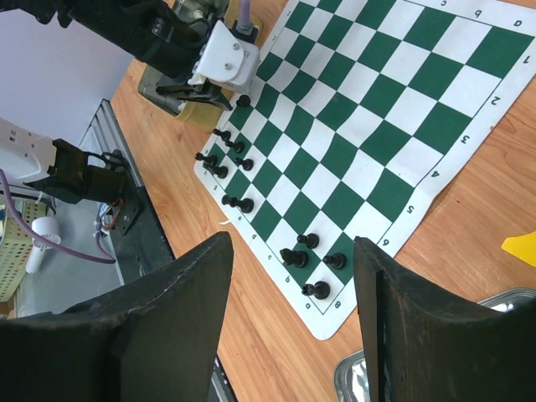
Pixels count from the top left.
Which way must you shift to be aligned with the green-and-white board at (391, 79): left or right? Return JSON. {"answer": "right"}
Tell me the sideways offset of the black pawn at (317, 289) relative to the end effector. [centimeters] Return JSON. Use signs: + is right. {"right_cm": 1.7}
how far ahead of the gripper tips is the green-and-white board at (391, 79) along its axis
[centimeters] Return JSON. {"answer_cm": 23.4}
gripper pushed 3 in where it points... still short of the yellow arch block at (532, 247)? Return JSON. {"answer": false}
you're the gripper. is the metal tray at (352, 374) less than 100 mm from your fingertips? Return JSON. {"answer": false}
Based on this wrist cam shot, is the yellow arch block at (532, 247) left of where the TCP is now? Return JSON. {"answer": false}
